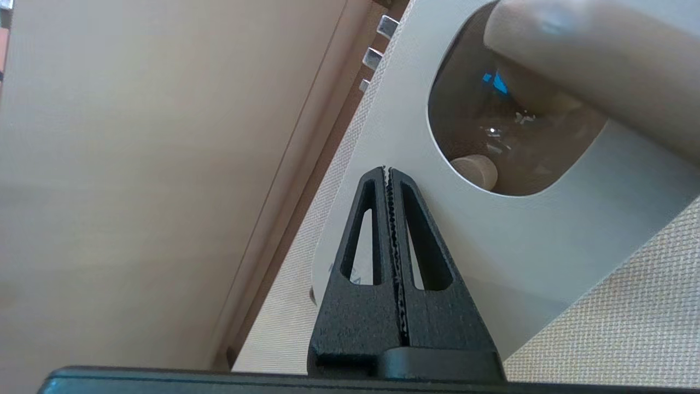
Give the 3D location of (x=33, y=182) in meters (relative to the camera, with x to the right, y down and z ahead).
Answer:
(-0.401, -0.020, 0.443)

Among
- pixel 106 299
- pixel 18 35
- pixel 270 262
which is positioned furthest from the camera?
pixel 270 262

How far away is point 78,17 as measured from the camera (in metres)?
0.368

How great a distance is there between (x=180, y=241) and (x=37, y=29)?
0.371 meters

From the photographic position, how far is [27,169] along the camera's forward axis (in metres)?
0.431

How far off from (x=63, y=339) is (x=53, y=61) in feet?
1.603

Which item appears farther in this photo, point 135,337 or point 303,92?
point 135,337

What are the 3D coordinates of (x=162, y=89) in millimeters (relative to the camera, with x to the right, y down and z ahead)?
(-246, -142, 459)

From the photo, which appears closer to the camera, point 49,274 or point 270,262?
point 49,274

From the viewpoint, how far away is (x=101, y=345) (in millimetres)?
670

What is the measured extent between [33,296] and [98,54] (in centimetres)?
39.5

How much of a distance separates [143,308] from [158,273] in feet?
0.309

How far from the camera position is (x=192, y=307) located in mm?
756

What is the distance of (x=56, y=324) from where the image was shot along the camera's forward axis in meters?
0.584

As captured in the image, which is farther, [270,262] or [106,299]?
[270,262]

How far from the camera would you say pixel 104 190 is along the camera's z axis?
49.9 centimetres

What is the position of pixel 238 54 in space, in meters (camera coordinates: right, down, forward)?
(-0.153, -0.196, 0.479)

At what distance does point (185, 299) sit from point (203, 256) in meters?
0.120

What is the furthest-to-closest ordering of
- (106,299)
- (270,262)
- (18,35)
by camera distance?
1. (270,262)
2. (106,299)
3. (18,35)

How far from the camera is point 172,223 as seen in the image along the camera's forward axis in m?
0.597

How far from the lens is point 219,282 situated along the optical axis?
0.752m

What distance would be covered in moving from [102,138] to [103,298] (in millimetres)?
316

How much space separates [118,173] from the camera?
49.6cm
